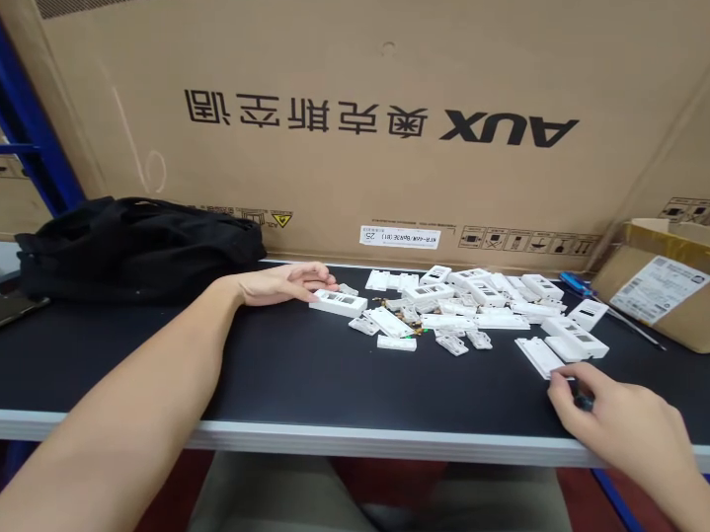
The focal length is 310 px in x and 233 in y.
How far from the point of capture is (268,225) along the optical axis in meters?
0.57

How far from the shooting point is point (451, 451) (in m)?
0.26

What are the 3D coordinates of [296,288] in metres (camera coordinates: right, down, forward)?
(-0.077, 0.041, 0.423)

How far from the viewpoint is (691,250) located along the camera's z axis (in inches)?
15.15

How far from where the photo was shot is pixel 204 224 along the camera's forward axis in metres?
0.44

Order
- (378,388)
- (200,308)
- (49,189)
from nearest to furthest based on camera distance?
(378,388) < (200,308) < (49,189)

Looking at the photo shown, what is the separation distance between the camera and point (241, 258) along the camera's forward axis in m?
0.45

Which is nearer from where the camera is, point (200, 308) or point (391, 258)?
point (200, 308)

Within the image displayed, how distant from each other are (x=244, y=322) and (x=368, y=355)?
17.4 centimetres

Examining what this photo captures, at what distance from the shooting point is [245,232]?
0.47m

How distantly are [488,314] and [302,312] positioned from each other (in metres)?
0.27

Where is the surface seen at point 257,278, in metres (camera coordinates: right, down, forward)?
(-0.127, 0.023, 0.419)

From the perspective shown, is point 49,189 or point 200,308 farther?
point 49,189

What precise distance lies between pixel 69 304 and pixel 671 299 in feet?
2.75

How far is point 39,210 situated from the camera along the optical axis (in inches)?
23.72

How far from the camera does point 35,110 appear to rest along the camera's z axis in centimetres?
48.6

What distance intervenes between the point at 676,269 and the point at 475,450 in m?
0.43

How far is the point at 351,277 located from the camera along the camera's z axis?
21.53 inches

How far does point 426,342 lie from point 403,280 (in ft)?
0.61

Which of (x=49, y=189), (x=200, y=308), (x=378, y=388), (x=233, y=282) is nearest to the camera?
(x=378, y=388)

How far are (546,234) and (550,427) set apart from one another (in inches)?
16.58

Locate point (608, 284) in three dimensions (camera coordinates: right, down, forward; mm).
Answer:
(433, 42, 508)
